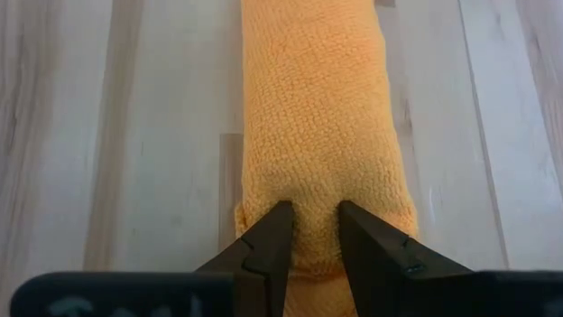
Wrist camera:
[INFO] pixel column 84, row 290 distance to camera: 3.6 centimeters.
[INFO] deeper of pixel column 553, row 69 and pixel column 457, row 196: Pixel column 553, row 69.
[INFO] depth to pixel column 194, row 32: 10.5 centimeters.
